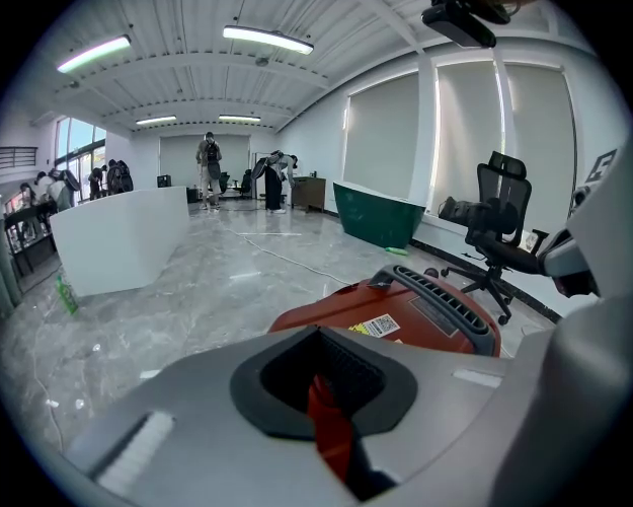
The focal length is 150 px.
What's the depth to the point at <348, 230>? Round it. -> From the lens, the point at <348, 230> is about 192 centimeters away.
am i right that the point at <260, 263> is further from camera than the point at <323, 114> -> no
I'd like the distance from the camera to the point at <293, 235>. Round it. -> The point at <293, 235> appears at a camera distance of 172 centimeters.
